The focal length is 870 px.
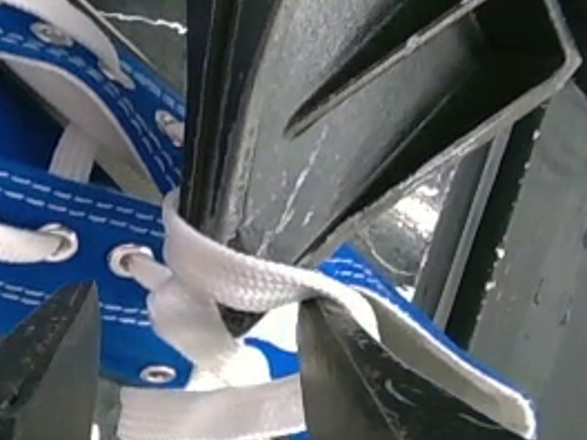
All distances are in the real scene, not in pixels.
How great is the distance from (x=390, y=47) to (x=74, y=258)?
0.075 m

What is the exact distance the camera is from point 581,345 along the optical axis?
427mm

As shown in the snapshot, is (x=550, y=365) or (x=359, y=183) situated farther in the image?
(x=550, y=365)

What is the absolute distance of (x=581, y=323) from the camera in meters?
0.426

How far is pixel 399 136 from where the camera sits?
159 millimetres

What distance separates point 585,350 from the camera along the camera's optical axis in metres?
0.431

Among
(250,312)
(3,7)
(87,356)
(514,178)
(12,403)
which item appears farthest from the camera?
(514,178)

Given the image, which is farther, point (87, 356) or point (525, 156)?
point (525, 156)

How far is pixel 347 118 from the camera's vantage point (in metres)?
0.150

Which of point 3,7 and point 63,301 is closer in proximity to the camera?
point 63,301

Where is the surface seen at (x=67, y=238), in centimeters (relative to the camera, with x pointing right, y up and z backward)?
(-4.5, -0.4, -16.9)

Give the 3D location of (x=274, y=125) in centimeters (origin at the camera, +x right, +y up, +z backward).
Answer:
(-0.3, 1.5, -14.1)

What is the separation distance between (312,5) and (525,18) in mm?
42

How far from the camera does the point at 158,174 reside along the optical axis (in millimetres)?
176

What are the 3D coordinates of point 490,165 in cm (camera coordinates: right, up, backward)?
(8.4, 2.4, -38.4)

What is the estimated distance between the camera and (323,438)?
0.374ft

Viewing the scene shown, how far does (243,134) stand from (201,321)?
0.117 ft

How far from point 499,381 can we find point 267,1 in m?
0.150

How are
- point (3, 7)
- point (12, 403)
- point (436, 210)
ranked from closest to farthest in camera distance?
point (12, 403), point (3, 7), point (436, 210)

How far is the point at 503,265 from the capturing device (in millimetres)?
381

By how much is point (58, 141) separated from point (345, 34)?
0.236ft

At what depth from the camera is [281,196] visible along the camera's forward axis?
5.74 inches
